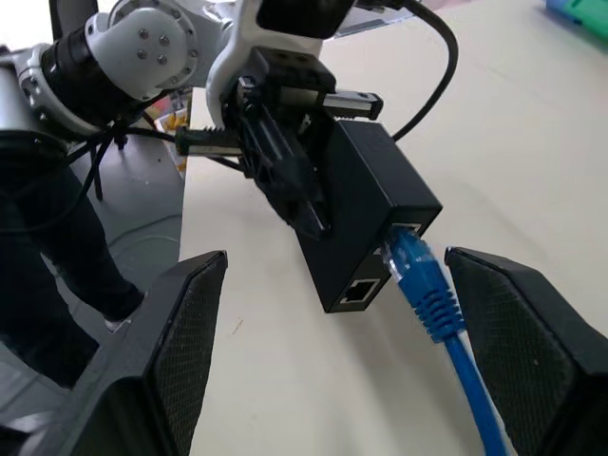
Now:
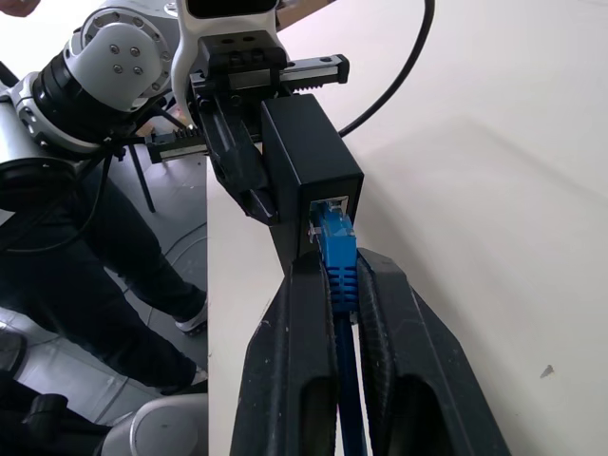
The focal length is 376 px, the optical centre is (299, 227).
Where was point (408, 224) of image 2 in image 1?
hidden
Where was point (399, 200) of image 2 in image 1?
hidden
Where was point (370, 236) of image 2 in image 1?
hidden
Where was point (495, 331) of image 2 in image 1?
hidden
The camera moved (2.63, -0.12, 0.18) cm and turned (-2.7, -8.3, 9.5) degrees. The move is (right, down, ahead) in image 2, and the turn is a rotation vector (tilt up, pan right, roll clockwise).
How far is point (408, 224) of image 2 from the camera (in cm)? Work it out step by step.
Same point in image 1: hidden, so can't triangulate
Depth ~ 25.1 cm
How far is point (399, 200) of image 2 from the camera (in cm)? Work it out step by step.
Same point in image 1: hidden, so can't triangulate
Depth ~ 26.7 cm
